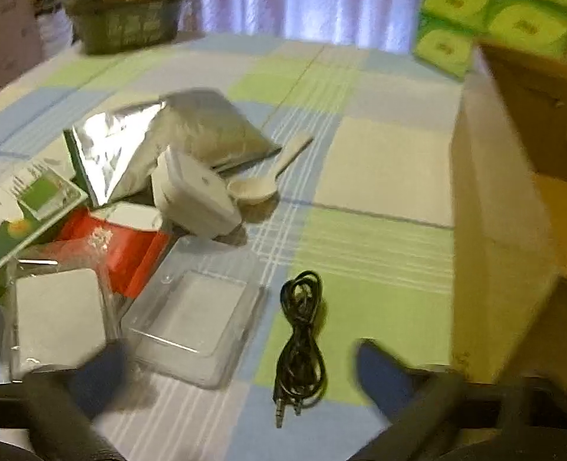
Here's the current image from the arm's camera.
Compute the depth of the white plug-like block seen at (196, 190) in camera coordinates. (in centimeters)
29.2 centimeters
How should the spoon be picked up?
Grip it gently by the handle.
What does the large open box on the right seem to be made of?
It seems to be made of brown cardboard.
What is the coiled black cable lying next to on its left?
It is lying next to a clear plastic case.
